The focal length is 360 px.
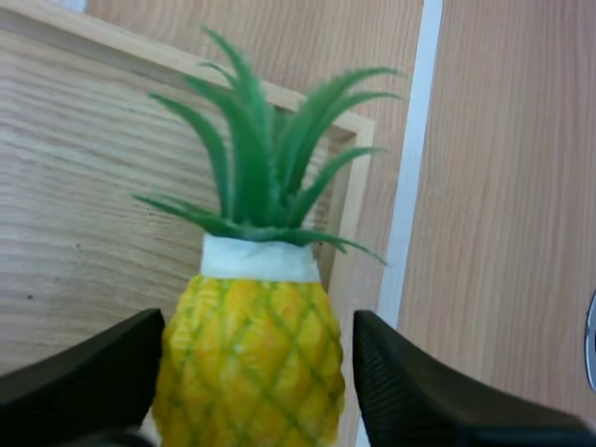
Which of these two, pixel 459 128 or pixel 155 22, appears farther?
pixel 459 128

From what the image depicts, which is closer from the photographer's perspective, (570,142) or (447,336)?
(447,336)

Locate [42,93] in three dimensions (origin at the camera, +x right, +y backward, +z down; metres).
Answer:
(-0.093, -0.129, -0.048)

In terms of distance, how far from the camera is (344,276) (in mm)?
147

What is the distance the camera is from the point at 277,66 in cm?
16.8

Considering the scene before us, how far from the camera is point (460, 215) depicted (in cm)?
19.4

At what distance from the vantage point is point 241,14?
0.16 meters

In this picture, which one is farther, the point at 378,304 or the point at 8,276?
the point at 378,304

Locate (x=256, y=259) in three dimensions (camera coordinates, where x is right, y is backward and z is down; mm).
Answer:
(-12, -101, 9)

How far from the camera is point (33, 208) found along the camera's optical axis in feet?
0.41

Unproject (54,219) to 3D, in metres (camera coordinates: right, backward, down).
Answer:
(-0.088, -0.128, -0.003)

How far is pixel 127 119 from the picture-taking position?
0.14 m

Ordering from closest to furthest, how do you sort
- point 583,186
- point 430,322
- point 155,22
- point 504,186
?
point 155,22 → point 430,322 → point 504,186 → point 583,186

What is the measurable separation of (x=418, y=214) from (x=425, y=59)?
0.09 meters

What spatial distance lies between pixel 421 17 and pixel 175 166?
15.7 centimetres

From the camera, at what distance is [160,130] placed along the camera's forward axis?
0.14 meters

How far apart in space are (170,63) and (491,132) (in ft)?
0.57

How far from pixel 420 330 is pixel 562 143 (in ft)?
0.50

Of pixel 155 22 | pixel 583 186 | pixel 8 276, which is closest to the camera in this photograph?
pixel 8 276

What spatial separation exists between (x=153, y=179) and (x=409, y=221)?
0.399 ft

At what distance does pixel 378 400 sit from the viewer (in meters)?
0.09

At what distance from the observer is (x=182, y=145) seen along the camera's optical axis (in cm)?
14.3

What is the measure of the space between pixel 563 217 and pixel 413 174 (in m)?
0.11
